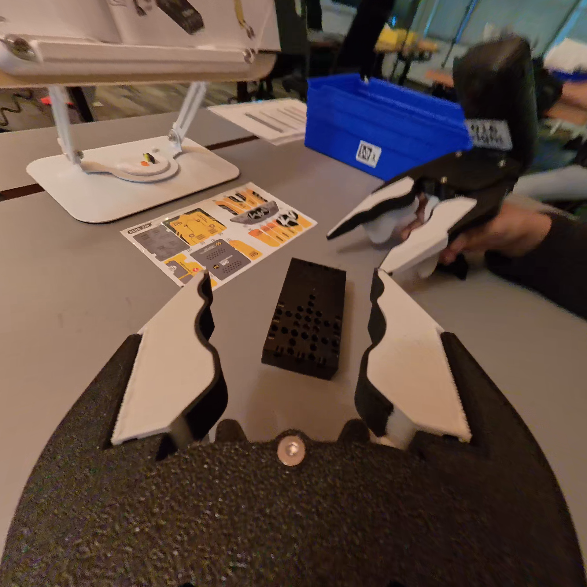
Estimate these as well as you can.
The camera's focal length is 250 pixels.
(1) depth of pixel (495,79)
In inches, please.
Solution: 6.7 inches.
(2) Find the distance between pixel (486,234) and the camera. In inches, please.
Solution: 9.7 inches.
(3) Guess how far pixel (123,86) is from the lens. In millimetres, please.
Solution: 2570 millimetres.
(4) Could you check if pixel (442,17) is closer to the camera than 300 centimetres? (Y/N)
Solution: N.
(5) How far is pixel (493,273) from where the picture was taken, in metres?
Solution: 0.326 metres.
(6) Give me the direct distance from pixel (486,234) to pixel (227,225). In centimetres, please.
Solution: 28.0 centimetres.
